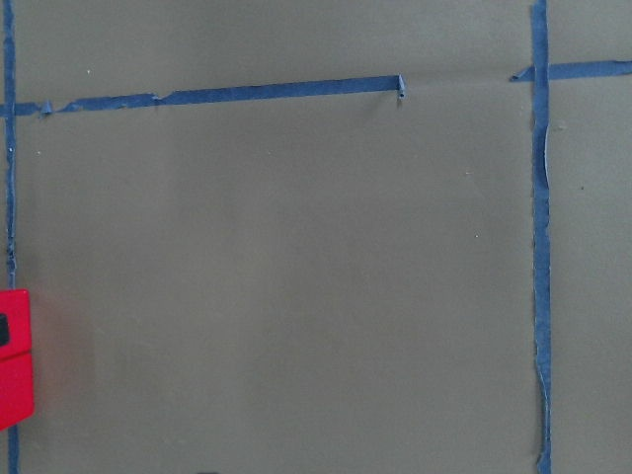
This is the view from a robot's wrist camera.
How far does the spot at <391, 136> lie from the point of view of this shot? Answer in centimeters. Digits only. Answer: 31.5
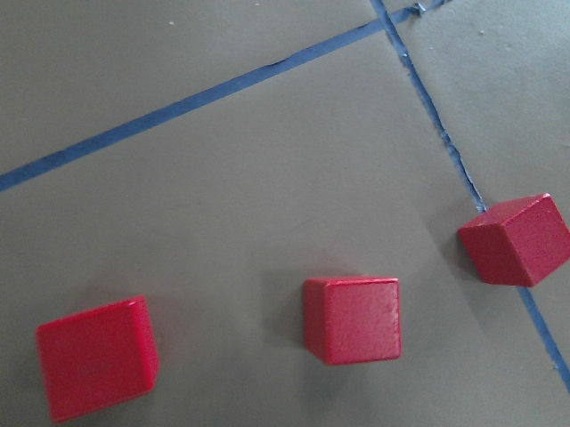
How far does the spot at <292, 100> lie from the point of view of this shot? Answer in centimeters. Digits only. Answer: 31.3
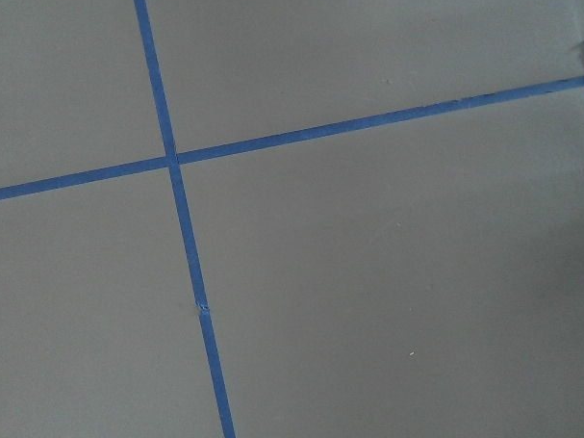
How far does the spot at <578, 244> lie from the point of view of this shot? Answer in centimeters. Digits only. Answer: 42.2
